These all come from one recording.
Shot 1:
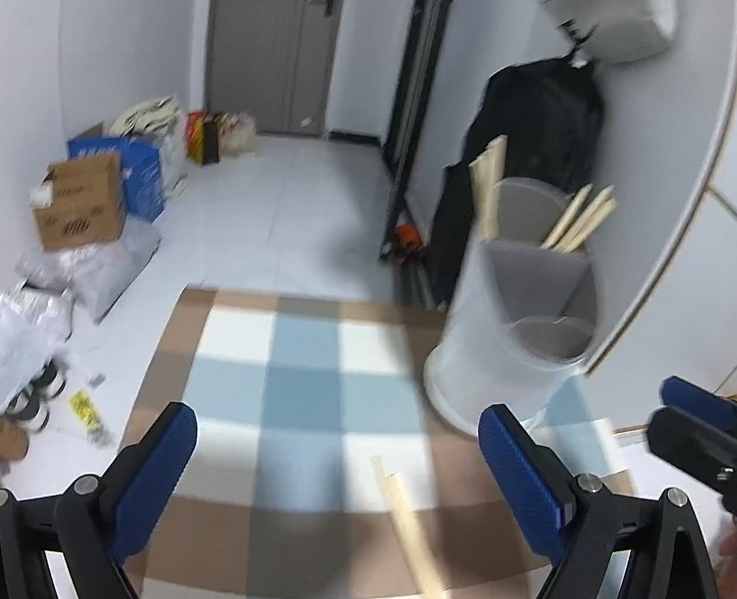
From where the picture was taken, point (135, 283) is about 0.865 meters away.
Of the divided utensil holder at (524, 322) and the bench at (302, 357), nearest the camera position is the divided utensil holder.
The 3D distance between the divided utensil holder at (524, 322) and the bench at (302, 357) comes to 0.179 meters.
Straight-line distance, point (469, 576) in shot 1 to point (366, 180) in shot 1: 1.732 meters.
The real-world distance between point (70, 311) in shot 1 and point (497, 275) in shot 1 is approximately 0.983 meters.
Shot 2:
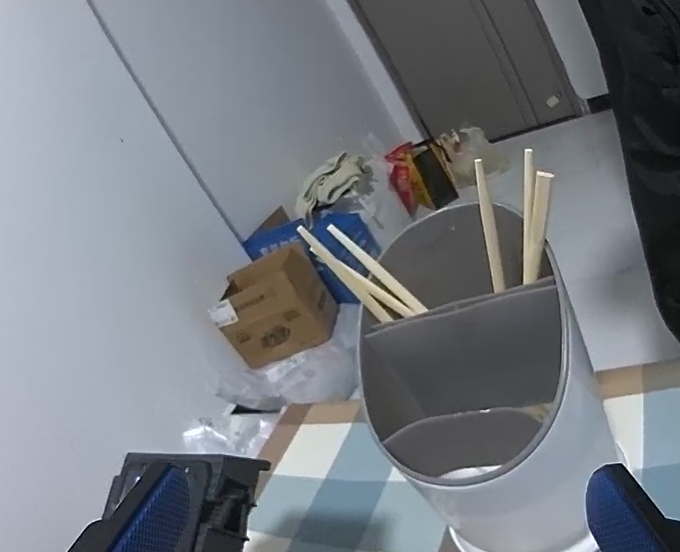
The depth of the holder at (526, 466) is 0.176 meters.
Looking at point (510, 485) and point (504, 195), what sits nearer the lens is point (510, 485).
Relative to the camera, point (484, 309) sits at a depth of 0.216 meters.
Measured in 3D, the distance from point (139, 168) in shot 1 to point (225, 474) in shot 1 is 1.105 meters.
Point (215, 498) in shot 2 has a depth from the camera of 0.187 meters.
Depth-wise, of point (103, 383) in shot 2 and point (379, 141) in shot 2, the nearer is point (103, 383) in shot 2.
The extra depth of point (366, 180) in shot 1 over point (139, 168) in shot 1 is 0.799 meters.
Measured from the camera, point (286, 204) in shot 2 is 1.674 meters away.
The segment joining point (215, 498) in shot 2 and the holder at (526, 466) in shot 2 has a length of 0.127 meters.
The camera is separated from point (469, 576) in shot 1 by 0.177 meters.
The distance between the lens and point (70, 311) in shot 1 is 0.703 meters.
